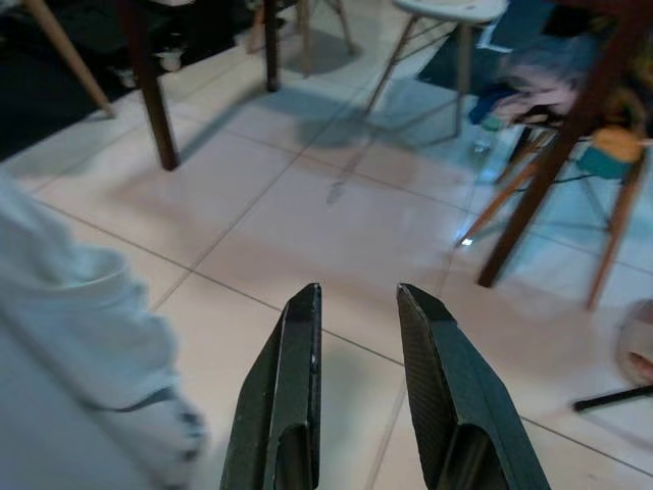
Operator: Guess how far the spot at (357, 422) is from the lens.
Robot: The depth is 79.5 cm.
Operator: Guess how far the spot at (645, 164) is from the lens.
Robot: The depth is 88.8 cm.
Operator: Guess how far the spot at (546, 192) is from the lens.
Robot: The depth is 81.1 cm.
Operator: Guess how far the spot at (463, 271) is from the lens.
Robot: The depth is 105.8 cm.
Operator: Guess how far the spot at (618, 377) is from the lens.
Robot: The depth is 88.6 cm.
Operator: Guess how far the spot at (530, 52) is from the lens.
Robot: The depth is 83.4 cm.
